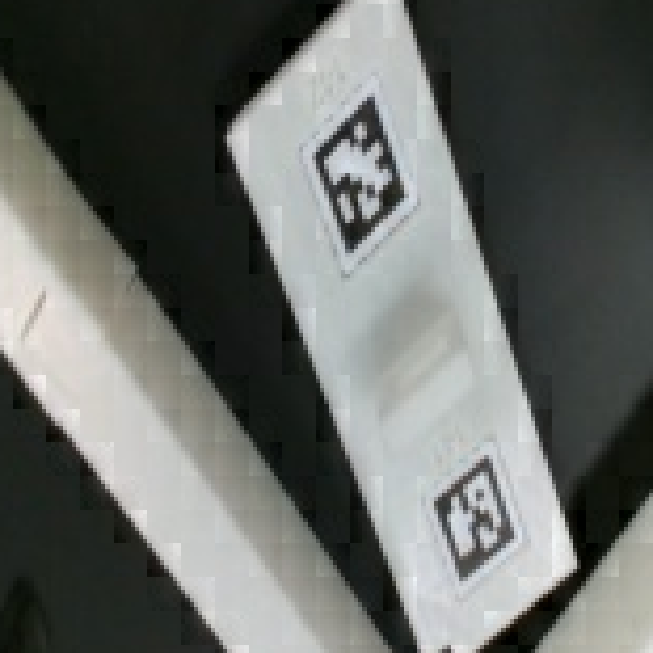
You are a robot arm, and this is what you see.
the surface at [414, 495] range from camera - 21.0 centimetres
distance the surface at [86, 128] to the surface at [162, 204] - 2.5 centimetres
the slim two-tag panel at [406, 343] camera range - 19.9 centimetres
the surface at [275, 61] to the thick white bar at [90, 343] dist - 6.8 centimetres
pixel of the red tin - can't see any red tin
